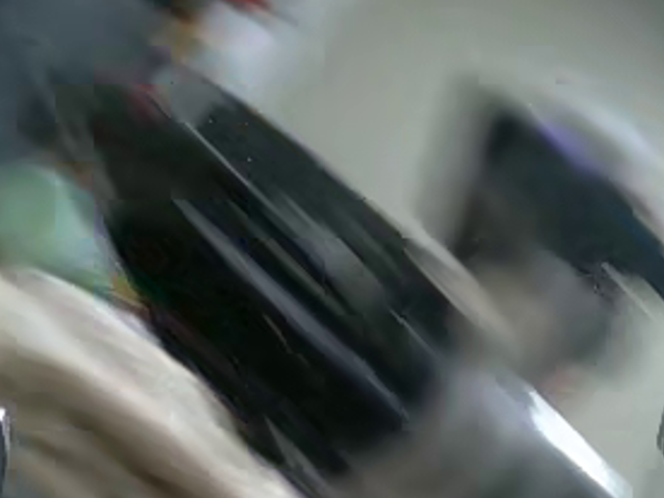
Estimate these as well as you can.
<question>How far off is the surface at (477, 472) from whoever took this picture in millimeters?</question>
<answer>203</answer>
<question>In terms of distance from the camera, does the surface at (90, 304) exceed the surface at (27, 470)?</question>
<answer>Yes.</answer>
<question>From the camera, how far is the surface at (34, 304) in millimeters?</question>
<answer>398</answer>
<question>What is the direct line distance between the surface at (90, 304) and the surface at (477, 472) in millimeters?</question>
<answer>280</answer>
